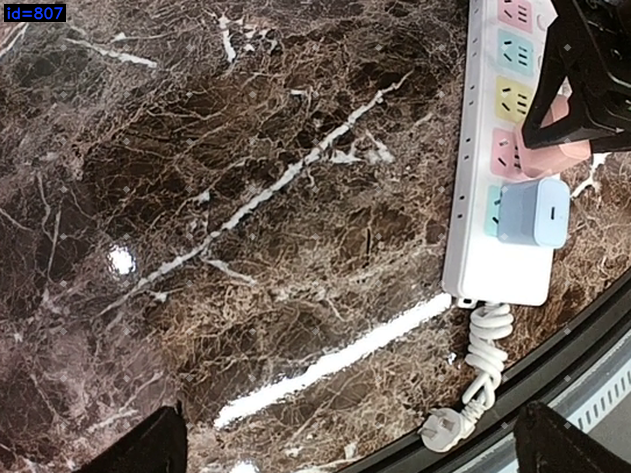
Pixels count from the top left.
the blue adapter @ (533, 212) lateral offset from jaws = 4 inches right.
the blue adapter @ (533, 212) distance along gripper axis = 6 inches.
